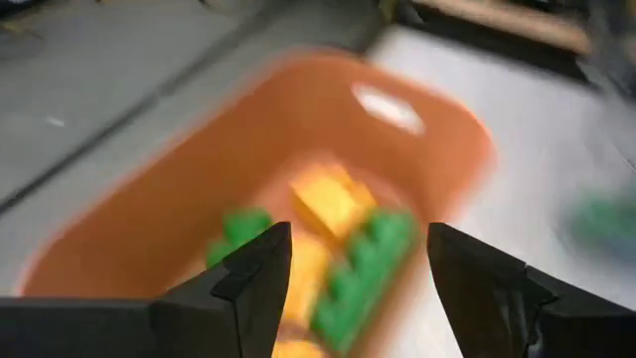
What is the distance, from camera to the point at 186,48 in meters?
2.060

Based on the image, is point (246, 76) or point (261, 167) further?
point (246, 76)

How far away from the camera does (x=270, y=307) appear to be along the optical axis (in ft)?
0.270

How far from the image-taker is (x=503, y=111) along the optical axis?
0.421 meters

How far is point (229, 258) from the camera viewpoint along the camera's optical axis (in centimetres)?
7.8

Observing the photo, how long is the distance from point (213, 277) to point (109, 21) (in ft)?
9.392

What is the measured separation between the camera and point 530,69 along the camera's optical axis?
479 mm

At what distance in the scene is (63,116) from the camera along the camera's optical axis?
1.683 m

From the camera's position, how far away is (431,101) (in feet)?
0.826

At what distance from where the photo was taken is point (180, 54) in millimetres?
2016

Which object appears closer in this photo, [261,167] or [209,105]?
[261,167]

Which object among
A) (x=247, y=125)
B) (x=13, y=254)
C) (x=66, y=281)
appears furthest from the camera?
(x=13, y=254)

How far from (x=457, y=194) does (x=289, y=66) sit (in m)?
0.178

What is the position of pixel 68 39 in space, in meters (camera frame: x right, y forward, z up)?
(-1.669, 2.101, 0.946)

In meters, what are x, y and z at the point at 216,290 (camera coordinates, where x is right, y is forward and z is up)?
(-0.020, 0.062, -0.021)

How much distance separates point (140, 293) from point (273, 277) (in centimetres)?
19.9

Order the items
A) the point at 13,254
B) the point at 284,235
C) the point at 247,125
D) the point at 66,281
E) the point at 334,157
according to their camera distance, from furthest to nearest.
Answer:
the point at 13,254, the point at 334,157, the point at 247,125, the point at 66,281, the point at 284,235

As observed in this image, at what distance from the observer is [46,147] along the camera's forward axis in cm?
155.9

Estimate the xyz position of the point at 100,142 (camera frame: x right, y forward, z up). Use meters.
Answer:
(-1.091, 1.581, 0.198)

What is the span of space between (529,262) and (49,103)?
7.439 feet

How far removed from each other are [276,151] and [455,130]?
0.551 ft

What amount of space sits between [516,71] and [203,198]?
47.9 centimetres

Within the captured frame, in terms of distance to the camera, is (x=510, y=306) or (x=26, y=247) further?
(x=26, y=247)
